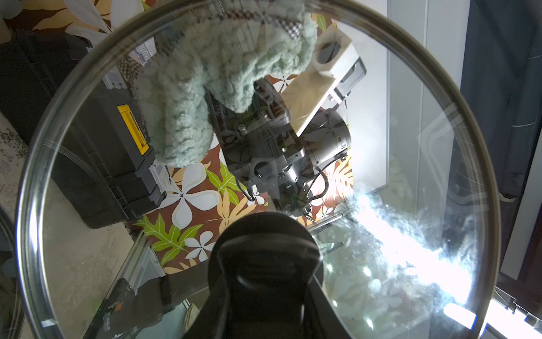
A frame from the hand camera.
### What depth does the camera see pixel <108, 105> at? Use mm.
428 mm

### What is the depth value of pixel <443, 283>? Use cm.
17.3 cm

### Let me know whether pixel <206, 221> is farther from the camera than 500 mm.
Yes

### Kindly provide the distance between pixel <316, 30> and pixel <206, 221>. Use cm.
77.5 cm

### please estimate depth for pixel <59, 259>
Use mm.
392 mm

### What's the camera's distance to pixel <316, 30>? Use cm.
10.7 cm

